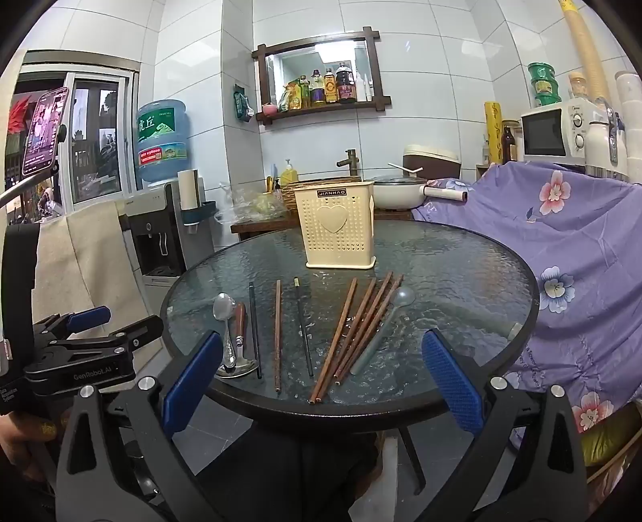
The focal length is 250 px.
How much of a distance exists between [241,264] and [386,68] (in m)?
1.347

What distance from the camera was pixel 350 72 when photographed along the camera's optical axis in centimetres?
104.8

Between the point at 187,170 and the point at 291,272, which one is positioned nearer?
the point at 291,272

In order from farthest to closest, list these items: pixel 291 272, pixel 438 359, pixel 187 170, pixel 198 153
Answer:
1. pixel 198 153
2. pixel 187 170
3. pixel 291 272
4. pixel 438 359

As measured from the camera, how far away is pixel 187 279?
50.4 centimetres

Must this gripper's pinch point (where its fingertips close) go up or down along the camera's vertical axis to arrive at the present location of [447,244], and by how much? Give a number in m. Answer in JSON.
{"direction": "up", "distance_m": 0.071}

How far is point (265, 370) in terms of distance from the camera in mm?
233

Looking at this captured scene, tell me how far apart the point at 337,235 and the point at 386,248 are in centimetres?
16.4

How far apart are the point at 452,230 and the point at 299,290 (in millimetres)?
505

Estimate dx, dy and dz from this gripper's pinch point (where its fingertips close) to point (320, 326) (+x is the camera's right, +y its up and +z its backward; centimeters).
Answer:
(-0.2, -4.7, -17.3)

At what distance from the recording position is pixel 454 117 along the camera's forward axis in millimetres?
1100

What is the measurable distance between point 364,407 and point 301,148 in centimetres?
140.5

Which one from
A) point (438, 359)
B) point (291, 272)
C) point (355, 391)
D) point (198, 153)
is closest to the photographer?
point (438, 359)

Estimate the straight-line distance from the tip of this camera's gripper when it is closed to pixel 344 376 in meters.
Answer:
0.116

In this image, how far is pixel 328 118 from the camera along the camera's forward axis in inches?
49.31

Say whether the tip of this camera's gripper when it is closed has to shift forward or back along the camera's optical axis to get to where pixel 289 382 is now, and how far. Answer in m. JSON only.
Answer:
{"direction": "forward", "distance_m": 0.087}

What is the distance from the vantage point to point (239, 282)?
459 millimetres

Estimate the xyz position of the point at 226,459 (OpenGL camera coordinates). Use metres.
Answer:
(-0.112, -0.238, -0.204)

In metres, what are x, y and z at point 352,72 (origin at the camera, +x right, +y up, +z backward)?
(0.168, 1.010, -1.048)

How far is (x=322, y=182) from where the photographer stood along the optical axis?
3.167 feet

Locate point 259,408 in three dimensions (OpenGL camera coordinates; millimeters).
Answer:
(-55, -131, -184)

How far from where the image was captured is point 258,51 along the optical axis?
1.107 m

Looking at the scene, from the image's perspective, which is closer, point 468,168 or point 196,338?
point 196,338

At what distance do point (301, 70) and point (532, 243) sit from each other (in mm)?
1462

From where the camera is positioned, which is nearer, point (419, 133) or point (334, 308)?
point (334, 308)

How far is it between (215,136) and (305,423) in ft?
3.956

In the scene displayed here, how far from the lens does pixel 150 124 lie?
777 millimetres
